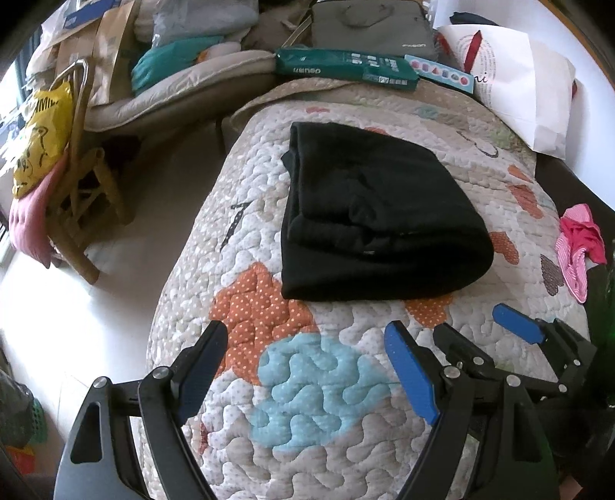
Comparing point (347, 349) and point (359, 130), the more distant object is point (359, 130).
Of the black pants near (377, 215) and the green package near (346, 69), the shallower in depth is the black pants.
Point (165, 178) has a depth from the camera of 792 mm.
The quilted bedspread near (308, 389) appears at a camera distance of 139 mm.
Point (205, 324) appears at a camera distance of 170 mm.
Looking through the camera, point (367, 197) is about 160 mm away.
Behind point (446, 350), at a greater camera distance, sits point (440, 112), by 302 mm.
